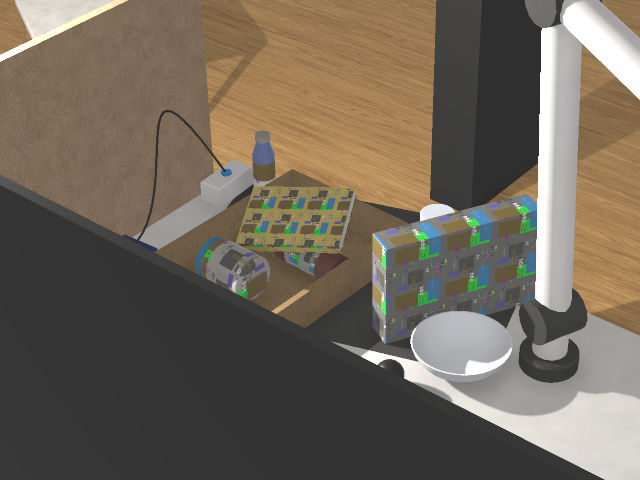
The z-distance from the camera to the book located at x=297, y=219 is 2.6m.
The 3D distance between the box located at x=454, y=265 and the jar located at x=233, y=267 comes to 0.4m.
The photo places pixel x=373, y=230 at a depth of 2.7m.
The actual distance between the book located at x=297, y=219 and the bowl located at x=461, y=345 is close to 0.4m.
